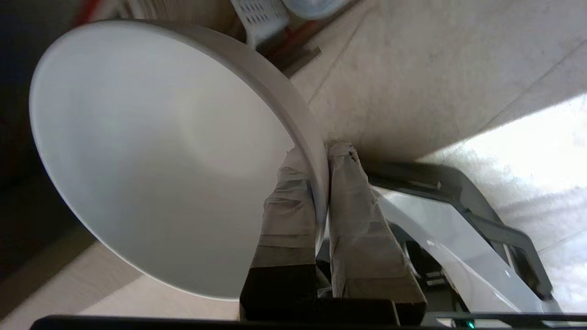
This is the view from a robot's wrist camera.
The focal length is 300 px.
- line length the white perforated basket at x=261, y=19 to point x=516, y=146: 0.563m
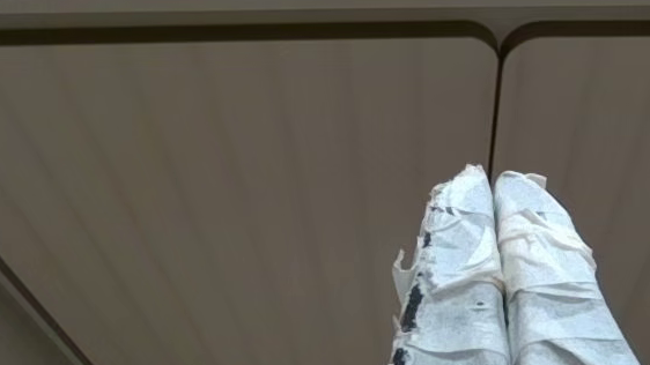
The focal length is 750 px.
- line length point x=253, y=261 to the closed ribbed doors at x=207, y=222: 0.065m
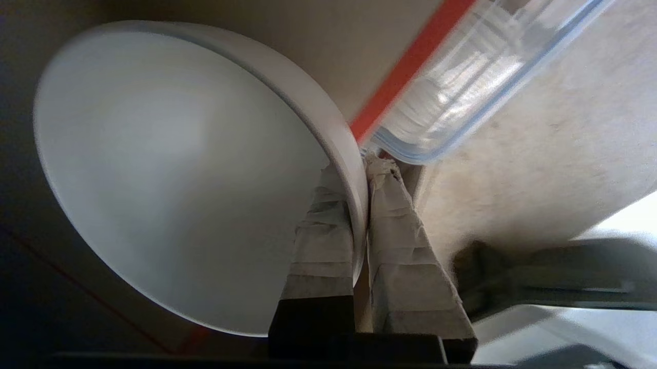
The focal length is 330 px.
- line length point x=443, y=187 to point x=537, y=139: 0.186m
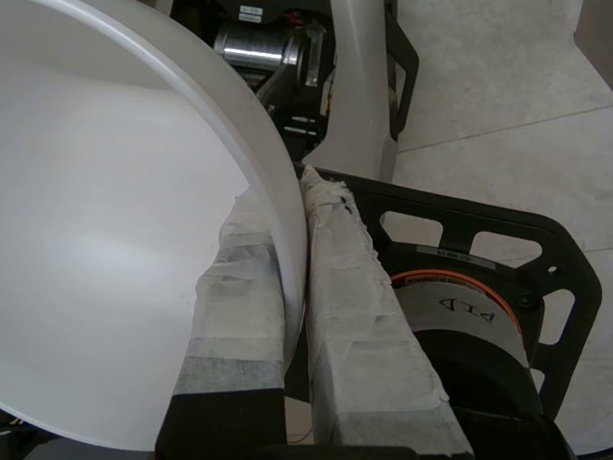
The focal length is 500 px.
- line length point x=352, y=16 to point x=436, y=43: 0.296m
